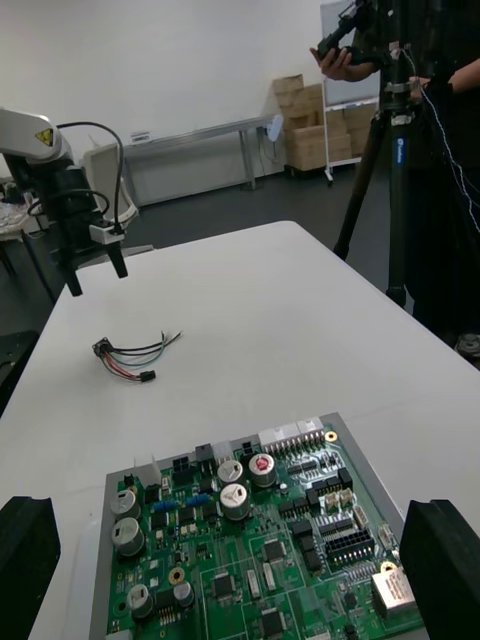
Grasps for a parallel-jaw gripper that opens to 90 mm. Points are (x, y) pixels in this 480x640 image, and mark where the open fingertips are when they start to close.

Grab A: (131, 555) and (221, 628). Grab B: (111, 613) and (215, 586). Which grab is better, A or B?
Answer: B

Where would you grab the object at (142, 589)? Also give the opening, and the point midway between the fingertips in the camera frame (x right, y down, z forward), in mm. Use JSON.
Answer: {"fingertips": [[162, 637], [165, 569]], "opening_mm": 34, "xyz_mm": [-40, 157, 217]}

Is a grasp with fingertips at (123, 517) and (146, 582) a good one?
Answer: No

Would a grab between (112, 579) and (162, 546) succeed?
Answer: No

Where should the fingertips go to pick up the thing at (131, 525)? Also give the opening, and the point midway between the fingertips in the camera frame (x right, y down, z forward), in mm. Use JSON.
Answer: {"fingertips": [[86, 561], [171, 516]], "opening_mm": 57, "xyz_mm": [-67, 140, 252]}

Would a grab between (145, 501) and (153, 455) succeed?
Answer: Yes

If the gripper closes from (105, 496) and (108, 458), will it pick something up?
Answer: No

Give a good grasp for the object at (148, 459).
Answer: [[121, 483], [180, 467]]

